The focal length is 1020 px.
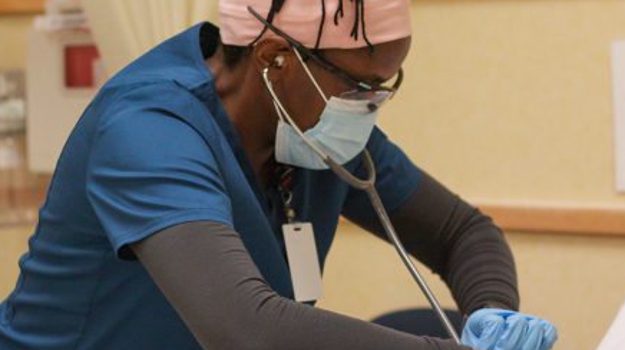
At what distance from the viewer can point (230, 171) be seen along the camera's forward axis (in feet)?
4.14

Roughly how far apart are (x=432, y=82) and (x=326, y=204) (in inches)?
37.9

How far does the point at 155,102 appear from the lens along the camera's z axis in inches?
46.8

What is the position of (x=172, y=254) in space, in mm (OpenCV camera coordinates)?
(-142, 81, 1050)

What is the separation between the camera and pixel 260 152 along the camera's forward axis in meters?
1.37

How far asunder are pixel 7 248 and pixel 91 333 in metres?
1.87

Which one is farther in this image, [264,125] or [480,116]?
[480,116]

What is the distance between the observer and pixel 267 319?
3.35 ft

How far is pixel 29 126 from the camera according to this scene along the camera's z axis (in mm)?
2857

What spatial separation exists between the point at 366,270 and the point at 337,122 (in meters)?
1.25

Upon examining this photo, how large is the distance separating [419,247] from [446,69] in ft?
2.65

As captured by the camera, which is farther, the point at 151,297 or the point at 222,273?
the point at 151,297

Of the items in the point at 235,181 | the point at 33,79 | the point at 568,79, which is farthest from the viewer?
the point at 33,79

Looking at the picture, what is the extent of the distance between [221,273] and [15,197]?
207 centimetres

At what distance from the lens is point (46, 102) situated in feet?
9.29

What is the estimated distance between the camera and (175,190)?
108cm

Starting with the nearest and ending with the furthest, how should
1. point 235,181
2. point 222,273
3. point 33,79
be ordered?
point 222,273
point 235,181
point 33,79

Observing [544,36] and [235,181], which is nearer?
[235,181]

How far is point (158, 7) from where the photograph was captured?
1.96m

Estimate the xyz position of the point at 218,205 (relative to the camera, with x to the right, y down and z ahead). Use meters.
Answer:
(-0.10, 0.03, 1.09)

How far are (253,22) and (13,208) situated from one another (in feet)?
6.22

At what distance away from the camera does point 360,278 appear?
252 centimetres

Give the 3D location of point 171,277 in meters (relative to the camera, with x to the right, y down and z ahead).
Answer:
(-0.14, 0.10, 1.05)
